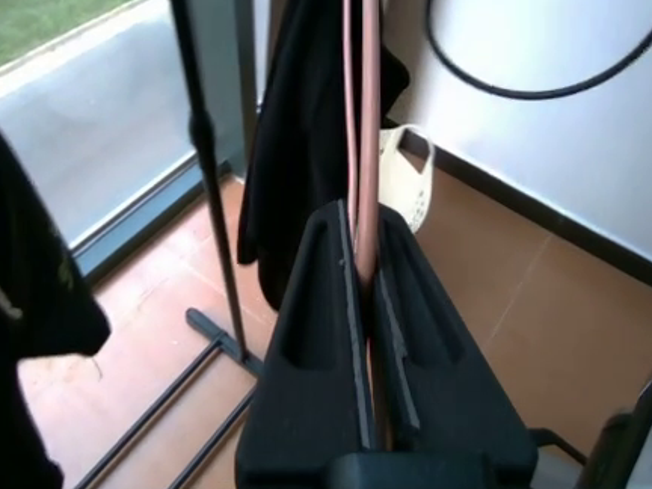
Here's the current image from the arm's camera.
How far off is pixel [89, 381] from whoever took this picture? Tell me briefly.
Measured from the camera, pixel [89, 381] is 1284 mm away.
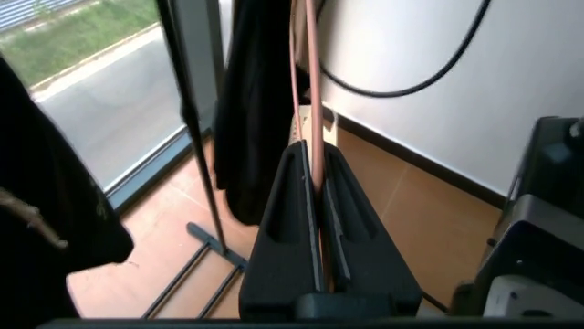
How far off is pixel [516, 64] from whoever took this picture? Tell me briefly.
Measured from the camera, pixel [516, 64] is 1047 mm away.
